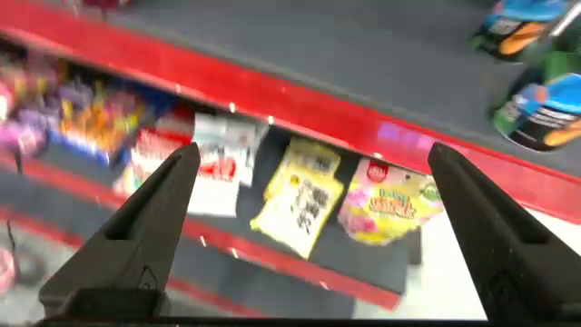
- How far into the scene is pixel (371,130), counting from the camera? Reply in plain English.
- The z-distance from the camera to pixel (371,130) is 26.6cm.
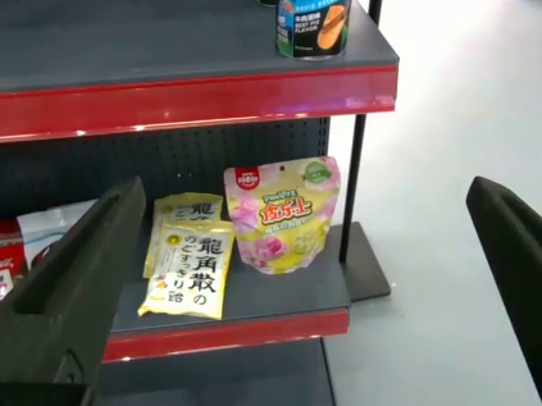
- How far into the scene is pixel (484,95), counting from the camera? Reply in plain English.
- The z-distance from the camera to pixel (484,95) is 206.2cm.
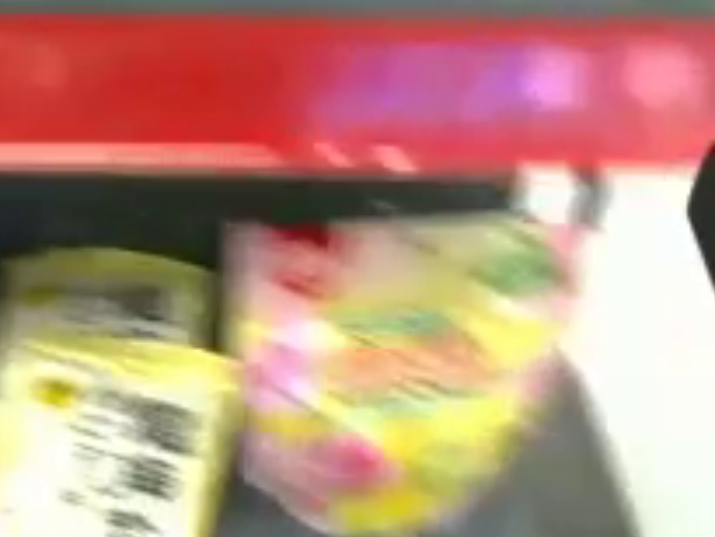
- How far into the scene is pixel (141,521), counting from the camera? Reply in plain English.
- The z-distance from the camera to pixel (141,521) is 64.0cm.
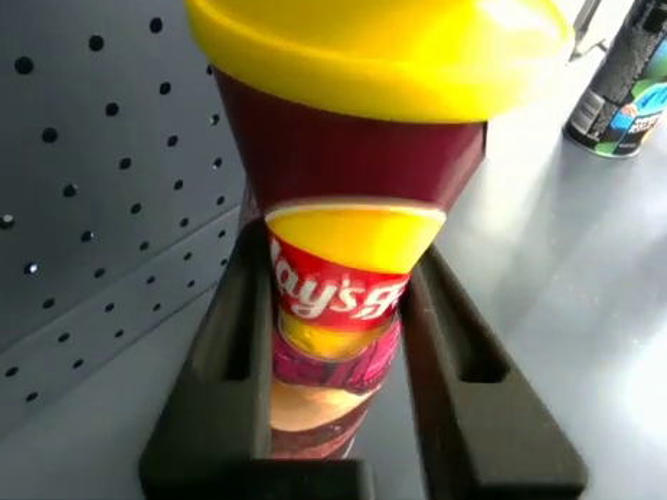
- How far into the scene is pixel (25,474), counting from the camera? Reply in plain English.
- The z-distance from the camera to pixel (25,474) is 19.1cm.
